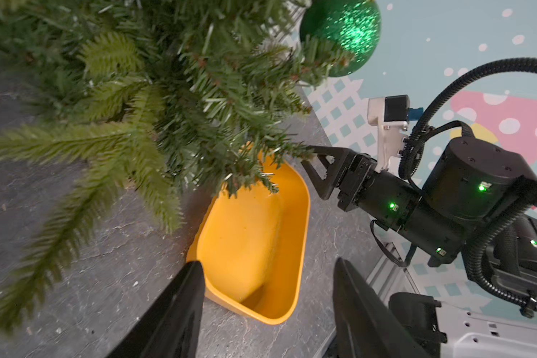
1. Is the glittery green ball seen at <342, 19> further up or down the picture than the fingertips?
Up
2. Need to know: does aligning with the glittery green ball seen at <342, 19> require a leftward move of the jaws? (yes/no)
No
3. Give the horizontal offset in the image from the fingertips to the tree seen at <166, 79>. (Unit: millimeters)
Left 77 mm
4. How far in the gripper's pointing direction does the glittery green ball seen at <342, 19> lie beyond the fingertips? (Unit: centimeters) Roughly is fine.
11 cm
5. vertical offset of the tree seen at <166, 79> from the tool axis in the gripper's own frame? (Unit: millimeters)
Up 56 mm
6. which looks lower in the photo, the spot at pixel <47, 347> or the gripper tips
The spot at pixel <47, 347>
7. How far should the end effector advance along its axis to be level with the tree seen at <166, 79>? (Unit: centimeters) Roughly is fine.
14 cm
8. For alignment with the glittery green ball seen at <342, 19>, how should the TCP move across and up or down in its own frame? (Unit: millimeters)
Right 50 mm, then up 94 mm
